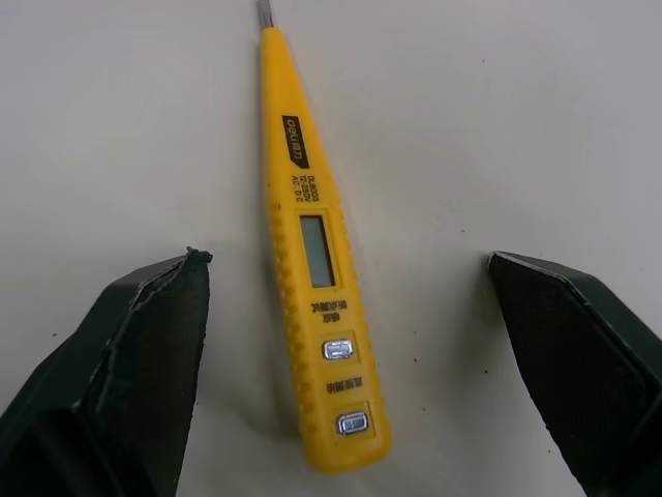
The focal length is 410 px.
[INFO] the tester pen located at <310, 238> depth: 0.091 m
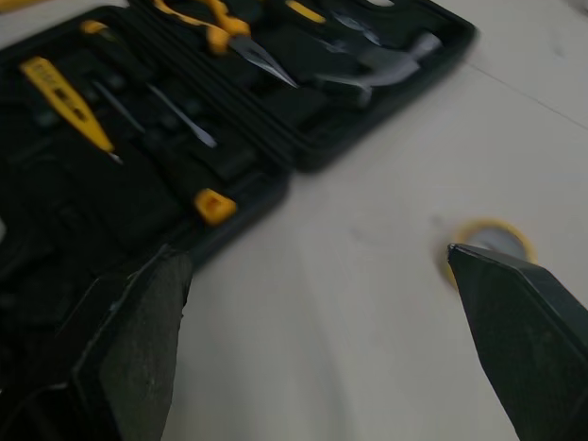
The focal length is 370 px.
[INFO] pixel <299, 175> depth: 0.239 m
